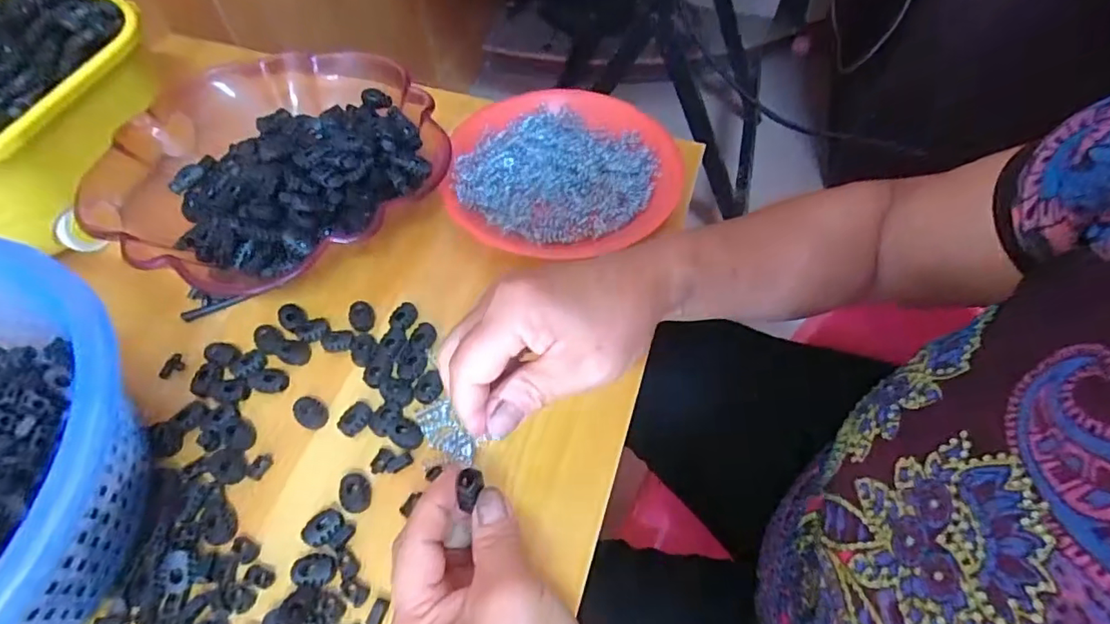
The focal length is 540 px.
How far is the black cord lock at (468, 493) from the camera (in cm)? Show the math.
Edge pixels: (478, 470), (459, 509)
True size ≈ 2.1 cm
Size in pixels = sqrt((478 - 459)^2 + (509 - 470)^2) = 43 px
Distance = focal length * true size / size in pixels = 540 * 2.1 / 43 = 26.4 cm
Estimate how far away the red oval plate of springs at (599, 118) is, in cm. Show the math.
Edge pixels: (441, 183), (683, 182)
True size ≈ 20.5 cm
Size in pixels = sqrt((683 - 441)^2 + (183 - 182)^2) = 242 px
Distance = focal length * true size / size in pixels = 540 * 20.5 / 242 = 45.7 cm
